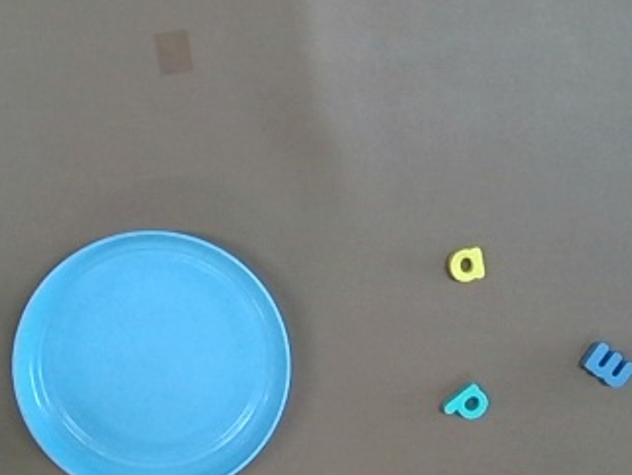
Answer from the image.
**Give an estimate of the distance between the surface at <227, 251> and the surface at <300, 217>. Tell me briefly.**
5.9 centimeters

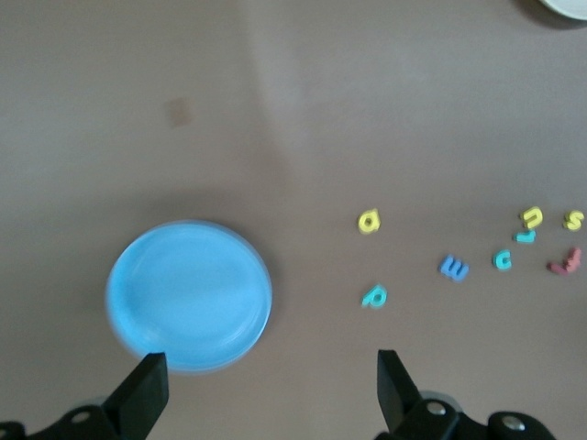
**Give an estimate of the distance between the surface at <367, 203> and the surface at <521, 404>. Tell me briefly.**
42.1 centimeters

